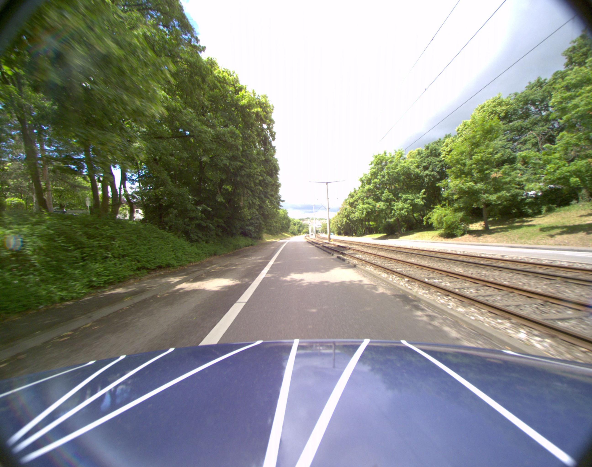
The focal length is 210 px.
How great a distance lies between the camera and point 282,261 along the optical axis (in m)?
12.8

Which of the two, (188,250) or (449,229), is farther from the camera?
(449,229)

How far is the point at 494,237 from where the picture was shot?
18.1m

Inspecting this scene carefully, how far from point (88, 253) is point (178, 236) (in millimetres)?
5996

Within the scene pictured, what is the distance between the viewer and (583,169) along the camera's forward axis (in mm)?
11814

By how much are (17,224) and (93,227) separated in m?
1.69

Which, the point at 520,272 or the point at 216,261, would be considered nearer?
the point at 520,272

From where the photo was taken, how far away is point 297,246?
83.7 feet

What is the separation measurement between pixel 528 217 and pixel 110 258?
121ft

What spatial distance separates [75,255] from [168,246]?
3.90m

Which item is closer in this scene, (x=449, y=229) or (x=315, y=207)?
(x=449, y=229)

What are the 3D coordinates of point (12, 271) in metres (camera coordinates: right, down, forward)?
(-7.03, 0.87, 5.13)

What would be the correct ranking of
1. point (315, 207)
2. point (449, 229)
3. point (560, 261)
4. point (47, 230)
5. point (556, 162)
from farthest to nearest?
point (315, 207), point (449, 229), point (556, 162), point (560, 261), point (47, 230)

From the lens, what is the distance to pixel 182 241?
11.8 m

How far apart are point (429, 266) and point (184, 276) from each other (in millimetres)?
10358

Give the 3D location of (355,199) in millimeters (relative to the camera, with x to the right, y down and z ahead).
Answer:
(14289, -8985, 51433)

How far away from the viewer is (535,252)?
11.7 m

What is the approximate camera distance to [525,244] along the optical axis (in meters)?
14.9

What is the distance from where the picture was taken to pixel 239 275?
891 cm

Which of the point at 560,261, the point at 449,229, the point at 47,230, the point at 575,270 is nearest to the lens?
the point at 47,230

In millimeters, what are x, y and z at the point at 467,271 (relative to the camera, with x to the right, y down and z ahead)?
(6345, 1347, 7741)

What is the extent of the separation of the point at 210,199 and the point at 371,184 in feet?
92.8

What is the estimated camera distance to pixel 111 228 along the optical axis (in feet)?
25.3
